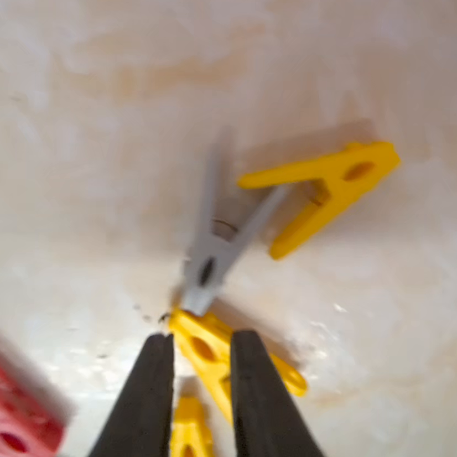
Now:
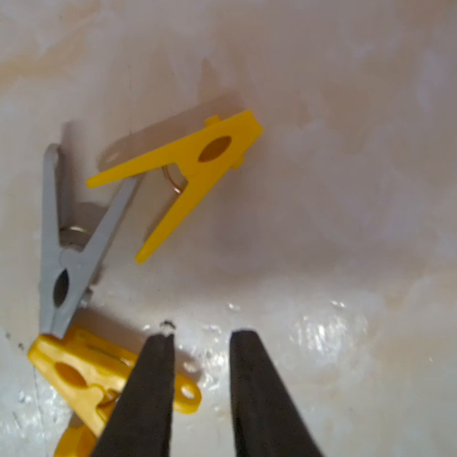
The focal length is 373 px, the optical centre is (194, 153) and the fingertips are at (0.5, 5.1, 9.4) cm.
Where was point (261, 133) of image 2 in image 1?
[398, 164]
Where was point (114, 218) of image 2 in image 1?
[262, 217]
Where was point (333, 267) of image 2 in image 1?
[432, 287]
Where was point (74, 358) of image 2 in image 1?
[209, 335]
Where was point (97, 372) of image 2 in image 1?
[228, 349]
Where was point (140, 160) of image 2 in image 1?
[291, 170]
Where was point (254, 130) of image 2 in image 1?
[393, 161]
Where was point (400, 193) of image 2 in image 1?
out of view
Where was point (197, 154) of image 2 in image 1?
[342, 173]
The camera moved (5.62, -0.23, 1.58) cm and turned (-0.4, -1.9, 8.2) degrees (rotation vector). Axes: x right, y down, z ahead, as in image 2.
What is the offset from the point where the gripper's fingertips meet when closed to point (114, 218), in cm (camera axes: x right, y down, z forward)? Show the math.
In image 1: (262, 217)
Lens distortion: small
With the camera's turn undone = (262, 217) rotated by (0.4, 1.9, -8.2) degrees = (283, 203)
Disparity in x = 283 − 114 = 169 px
Pixels from centre = 283 − 194 = 89 px
Depth = (focal length × move right − pixels from centre × move ahead) / disparity = (373 × 5.62 − 89 × 1.58) / 169 = (2096.26 − 140.62) / 169 = 1955.64 / 169 = 11.6 cm
Right of the camera = (x − centre x) × depth / focal length = (114 − 194) × 11.6 / 373 = -2.5 cm
Down from the camera = (y − centre y) × depth / focal length = (218 − 153) × 11.6 / 373 = 2.0 cm
From the fingertips = (right, down, depth) − fingertips = (-2.5, 2.0, 11.6) − (0.5, 5.1, 9.4) = (-3.0, -3.1, 2.2) cm
Is that point where the fingertips would close? no
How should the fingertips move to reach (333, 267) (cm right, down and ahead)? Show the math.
In image 1: (432, 287)
Lens distortion: small
With the camera's turn undone = (432, 287) rotated by (0.4, 1.9, -8.2) degrees = (466, 250)
Disparity in x = 466 − 333 = 133 px
Pixels from centre = 466 − 194 = 272 px
Depth = (focal length × move right − pixels from centre × move ahead) / disparity = (373 × 5.62 − 272 × 1.58) / 133 = (2096.26 − 429.76) / 133 = 1666.5 / 133 = 12.5 cm
Right of the camera ≈ 4.7 cm
Down from the camera ≈ 3.6 cm
From the fingertips = (right, down, depth) − fingertips = (4.7, 3.6, 12.5) − (0.5, 5.1, 9.4) = (4.2, -1.5, 3.1) cm
Is that point where the fingertips would close? no
